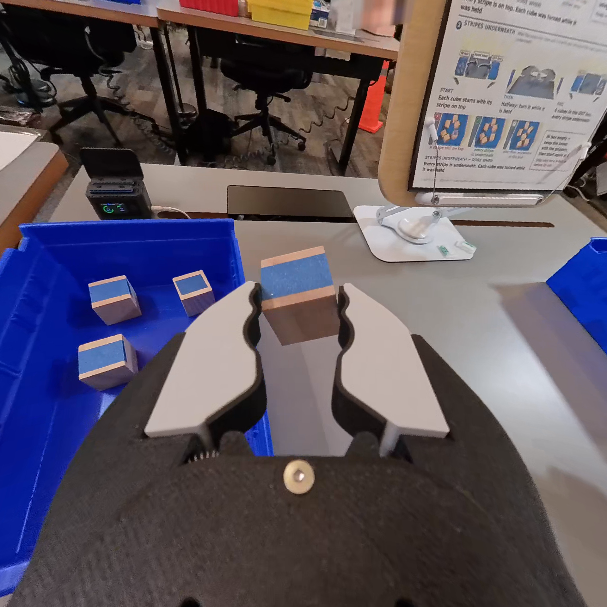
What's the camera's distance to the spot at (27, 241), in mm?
It's 261 millimetres away.

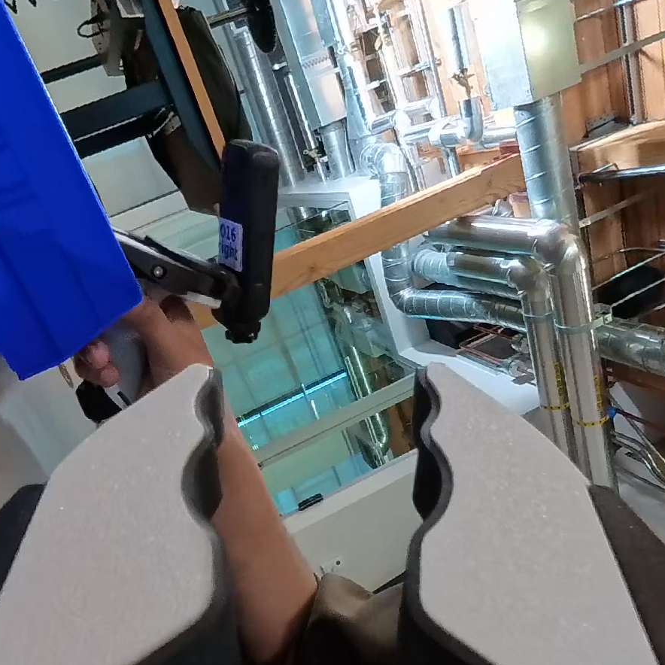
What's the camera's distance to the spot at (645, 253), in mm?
It's 3601 millimetres away.

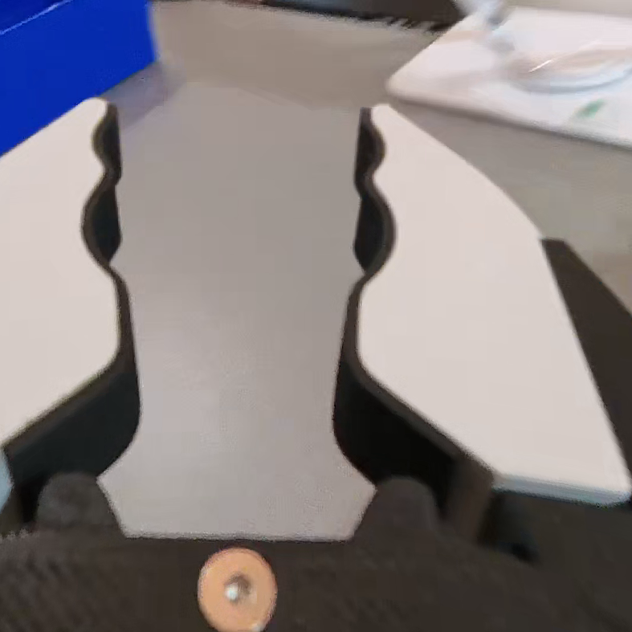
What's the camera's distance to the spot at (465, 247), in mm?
It's 95 millimetres away.

